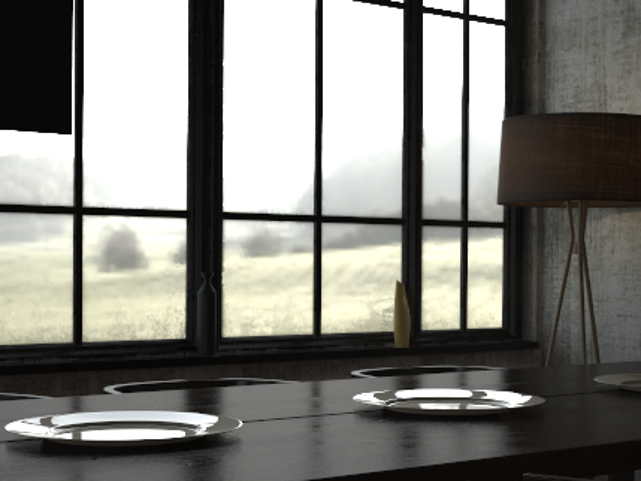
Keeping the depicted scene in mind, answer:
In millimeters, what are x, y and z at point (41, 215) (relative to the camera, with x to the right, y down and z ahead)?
(-1091, -95, 5262)

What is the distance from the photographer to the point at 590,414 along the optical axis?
346 cm

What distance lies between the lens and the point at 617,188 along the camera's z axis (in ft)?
18.7

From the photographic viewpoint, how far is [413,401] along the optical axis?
376 centimetres

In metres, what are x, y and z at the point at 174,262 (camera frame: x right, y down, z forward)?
(-0.61, 0.09, 5.62)

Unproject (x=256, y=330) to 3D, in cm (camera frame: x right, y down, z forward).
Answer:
(-28, 40, 586)

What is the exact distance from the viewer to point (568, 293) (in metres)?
6.64

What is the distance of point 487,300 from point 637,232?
0.86 m

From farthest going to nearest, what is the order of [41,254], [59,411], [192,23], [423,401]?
[192,23], [41,254], [423,401], [59,411]

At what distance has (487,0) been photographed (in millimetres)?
6717

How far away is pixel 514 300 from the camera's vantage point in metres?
6.77

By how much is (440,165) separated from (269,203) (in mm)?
1036

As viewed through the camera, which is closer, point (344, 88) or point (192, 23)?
point (192, 23)

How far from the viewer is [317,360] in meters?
5.93

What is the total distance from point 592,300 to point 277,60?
182 centimetres

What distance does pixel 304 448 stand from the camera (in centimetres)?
281

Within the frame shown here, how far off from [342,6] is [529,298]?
5.93 ft

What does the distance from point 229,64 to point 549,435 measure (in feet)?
10.3

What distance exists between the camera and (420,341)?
6.38 meters

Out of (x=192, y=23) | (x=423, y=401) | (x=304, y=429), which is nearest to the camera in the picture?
(x=304, y=429)

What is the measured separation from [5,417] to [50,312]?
76.4 inches

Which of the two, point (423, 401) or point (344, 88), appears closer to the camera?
point (423, 401)

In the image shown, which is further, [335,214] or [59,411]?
[335,214]
